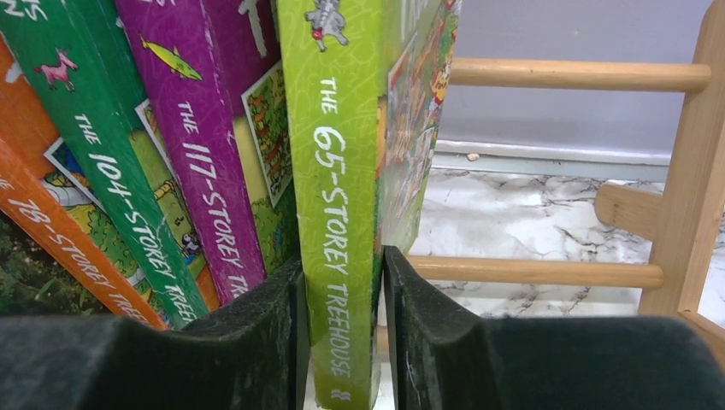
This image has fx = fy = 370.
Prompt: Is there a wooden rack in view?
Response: Yes, there's a light wooden rack on the right.

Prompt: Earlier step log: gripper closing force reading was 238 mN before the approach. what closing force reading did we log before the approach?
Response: 238 mN

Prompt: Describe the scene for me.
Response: A dark two-fingered gripper is at a lime-green Treehouse series book, with orange, dark green and purple ones leaning to its left. To the right is a light wooden rack with horizontal dowels, over a white marbled surface.

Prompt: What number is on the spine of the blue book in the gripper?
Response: That book is lime green; it says 65.

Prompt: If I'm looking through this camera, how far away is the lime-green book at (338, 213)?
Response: In camera coordinates, the lime-green book at (338, 213) has a depth of 9.5 centimetres.

